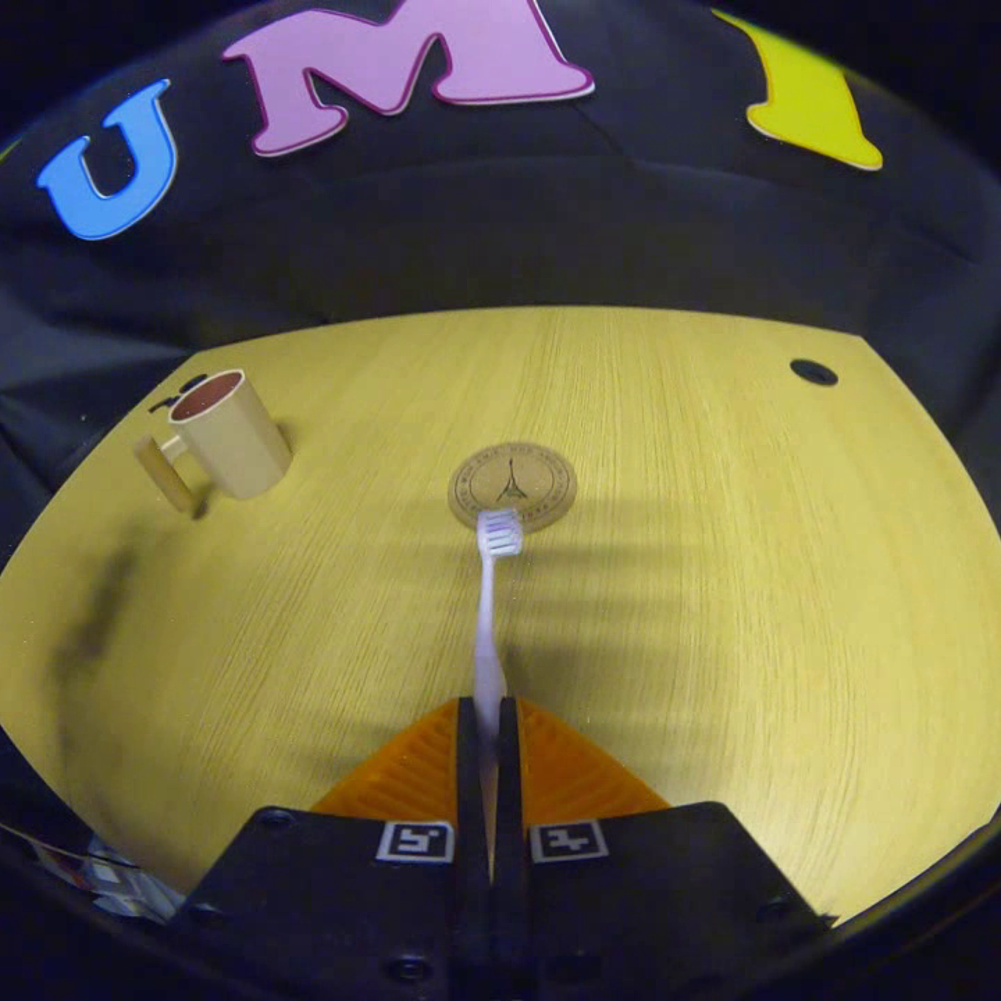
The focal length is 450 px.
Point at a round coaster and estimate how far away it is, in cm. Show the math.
Position in the image: (513, 474)
Opposite edges: (451, 482), (574, 489)
Span in pixels = √((574 - 451)² + (489 - 482)²) = 123 px
Real span ≈ 9.1 cm
Distance from the camera = focal length · real span / span in pixels = 450 · 9.1 / 123 = 33.3 cm
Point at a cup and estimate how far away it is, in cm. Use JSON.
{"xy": [223, 428], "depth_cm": 30.7}
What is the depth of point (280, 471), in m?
0.369
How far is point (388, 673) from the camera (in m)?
0.238
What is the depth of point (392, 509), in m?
0.325
